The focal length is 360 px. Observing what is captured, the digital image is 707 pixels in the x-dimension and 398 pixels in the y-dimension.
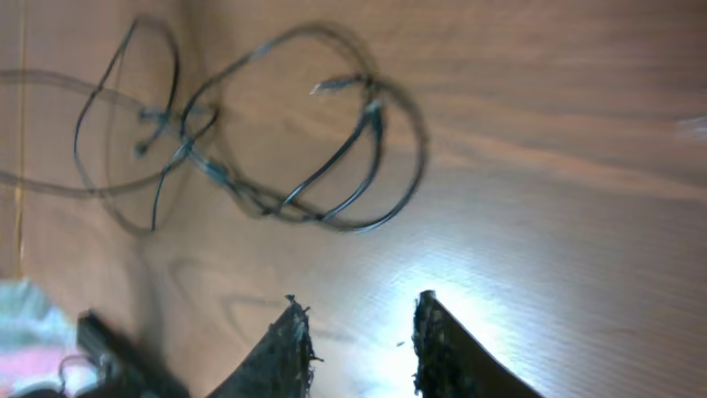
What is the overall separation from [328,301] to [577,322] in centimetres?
20.4

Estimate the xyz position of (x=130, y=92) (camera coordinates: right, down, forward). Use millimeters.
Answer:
(-319, -153, 518)

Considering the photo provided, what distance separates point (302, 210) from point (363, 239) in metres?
0.074

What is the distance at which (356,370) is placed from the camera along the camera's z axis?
1.094 feet

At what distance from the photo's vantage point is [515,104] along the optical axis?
0.247 m

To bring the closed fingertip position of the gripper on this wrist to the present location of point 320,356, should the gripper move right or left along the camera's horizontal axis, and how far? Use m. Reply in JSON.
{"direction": "left", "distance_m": 0.029}

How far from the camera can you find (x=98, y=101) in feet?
1.874

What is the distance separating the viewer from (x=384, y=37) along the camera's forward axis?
297mm

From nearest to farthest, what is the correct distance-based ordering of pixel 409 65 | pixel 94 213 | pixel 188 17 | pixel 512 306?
pixel 512 306 → pixel 409 65 → pixel 188 17 → pixel 94 213

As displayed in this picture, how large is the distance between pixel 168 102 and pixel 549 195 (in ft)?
1.491

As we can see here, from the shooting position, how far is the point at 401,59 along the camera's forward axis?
290 millimetres

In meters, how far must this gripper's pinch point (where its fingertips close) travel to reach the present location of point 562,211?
0.201

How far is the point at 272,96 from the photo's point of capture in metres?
0.368

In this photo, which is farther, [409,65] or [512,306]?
[409,65]

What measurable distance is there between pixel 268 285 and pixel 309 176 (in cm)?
13.2

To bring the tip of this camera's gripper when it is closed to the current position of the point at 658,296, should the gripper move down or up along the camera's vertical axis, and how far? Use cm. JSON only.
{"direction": "down", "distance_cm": 2.4}

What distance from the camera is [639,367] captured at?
219 mm

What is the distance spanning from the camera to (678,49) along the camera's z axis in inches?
7.90

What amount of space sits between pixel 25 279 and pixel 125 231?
50.1cm

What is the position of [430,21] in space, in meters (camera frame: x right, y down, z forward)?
(0.062, -0.136, 0.276)

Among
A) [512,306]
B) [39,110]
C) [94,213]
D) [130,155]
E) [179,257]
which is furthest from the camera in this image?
[39,110]

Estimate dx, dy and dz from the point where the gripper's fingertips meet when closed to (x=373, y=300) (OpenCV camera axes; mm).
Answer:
(21, 56, 223)

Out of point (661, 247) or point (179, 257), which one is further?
point (179, 257)

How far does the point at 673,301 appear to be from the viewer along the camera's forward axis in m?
0.208

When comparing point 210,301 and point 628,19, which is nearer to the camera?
point 628,19

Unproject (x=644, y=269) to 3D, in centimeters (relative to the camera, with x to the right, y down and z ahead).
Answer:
(17.8, 4.3, 21.5)

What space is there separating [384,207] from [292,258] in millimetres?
121
